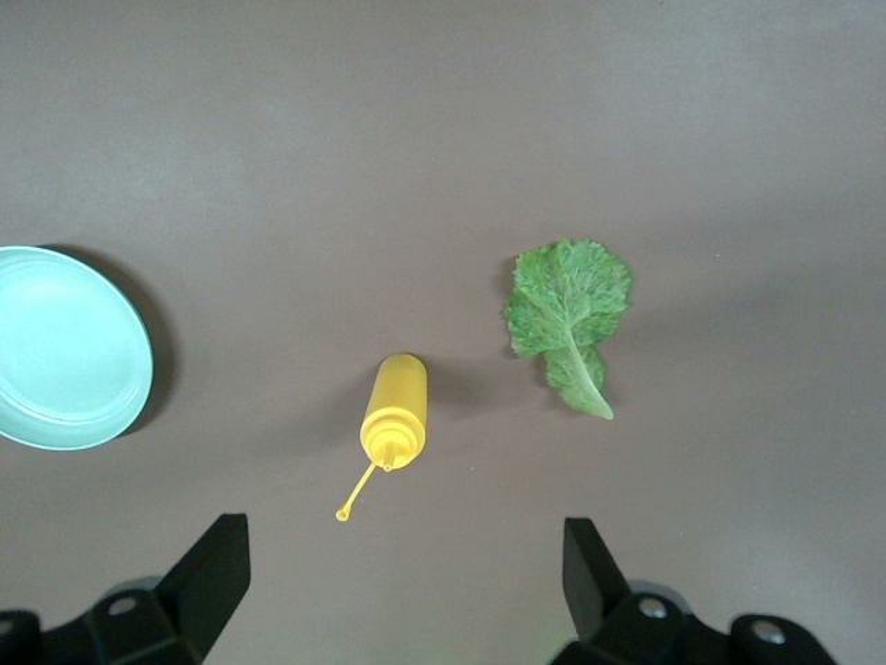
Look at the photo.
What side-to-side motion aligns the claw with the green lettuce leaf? right: 0.124 m
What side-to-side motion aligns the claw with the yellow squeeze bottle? left: 0.025 m
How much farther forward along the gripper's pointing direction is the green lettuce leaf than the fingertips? 0.327 m
